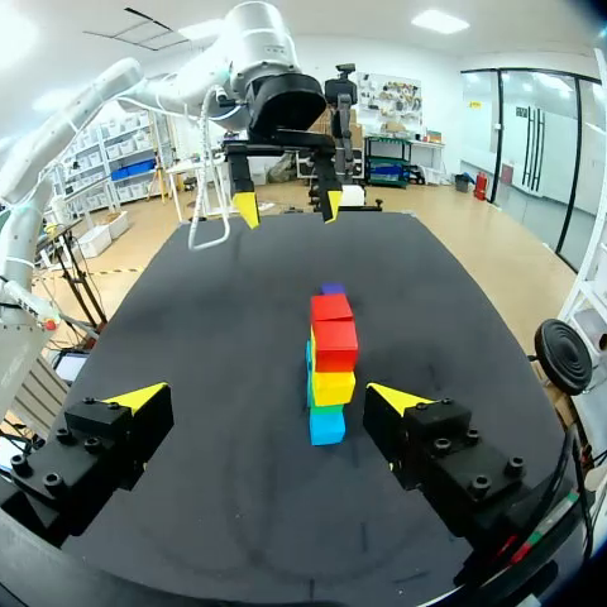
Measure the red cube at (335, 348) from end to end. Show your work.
Physical span ≈ 4.0 cm
Edge pixels: (335, 320), (335, 372)
Span in pixels = 372 − 320 = 52 px
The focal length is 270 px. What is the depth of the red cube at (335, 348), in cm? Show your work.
Depth = focal length × physical span / span in pixels = 270 × 4.0 / 52 = 20.8 cm
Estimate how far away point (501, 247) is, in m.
1.997
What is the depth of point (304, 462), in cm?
22.0
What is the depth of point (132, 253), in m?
2.422
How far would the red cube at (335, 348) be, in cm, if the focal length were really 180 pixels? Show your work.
Depth = focal length × physical span / span in pixels = 180 × 4.0 / 52 = 13.8 cm
